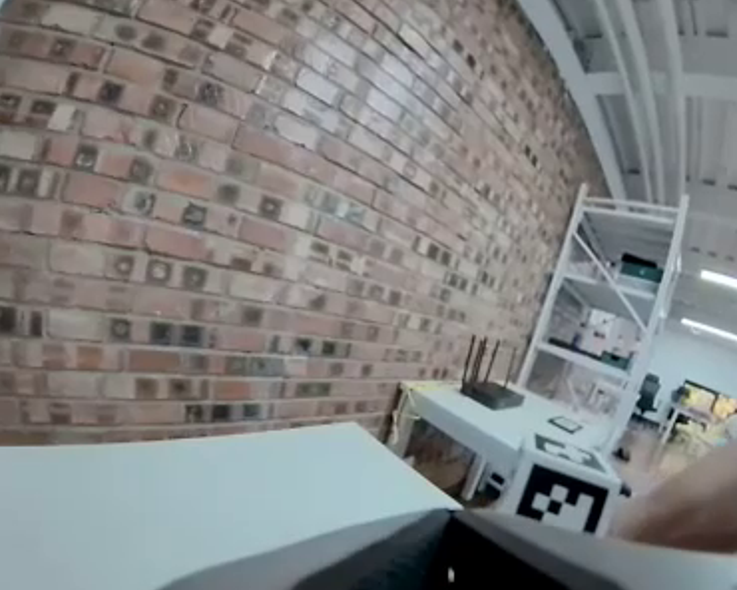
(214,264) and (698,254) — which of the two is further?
(698,254)

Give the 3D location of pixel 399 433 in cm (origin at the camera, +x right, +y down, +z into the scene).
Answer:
(10.0, 49.6, 99.8)

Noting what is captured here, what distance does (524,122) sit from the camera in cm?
116.0

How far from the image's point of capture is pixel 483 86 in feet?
3.215

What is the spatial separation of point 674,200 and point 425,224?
282.6 centimetres

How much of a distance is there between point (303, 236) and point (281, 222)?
0.208 feet

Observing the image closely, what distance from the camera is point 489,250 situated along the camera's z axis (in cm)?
118.2

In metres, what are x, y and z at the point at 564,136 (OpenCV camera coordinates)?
(1.006, -0.920, 1.378)

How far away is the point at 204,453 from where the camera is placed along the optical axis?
0.395 meters

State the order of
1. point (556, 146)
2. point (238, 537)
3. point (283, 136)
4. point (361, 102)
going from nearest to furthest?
point (238, 537)
point (283, 136)
point (361, 102)
point (556, 146)

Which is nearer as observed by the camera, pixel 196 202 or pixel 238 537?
pixel 238 537

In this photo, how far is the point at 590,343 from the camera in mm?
1707

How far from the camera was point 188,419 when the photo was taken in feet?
2.111

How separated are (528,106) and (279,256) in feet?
4.092

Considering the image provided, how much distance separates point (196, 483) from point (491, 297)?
48.26 inches

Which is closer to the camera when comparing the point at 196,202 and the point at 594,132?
the point at 196,202

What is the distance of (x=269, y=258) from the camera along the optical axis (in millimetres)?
712

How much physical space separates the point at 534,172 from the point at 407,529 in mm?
1562

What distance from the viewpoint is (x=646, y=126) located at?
144.6cm

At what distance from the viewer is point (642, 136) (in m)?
1.519

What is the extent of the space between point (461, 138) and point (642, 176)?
8.099 feet

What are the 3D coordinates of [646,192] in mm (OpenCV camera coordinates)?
(2365, -1061, 1982)

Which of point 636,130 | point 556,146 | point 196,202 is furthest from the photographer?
point 636,130
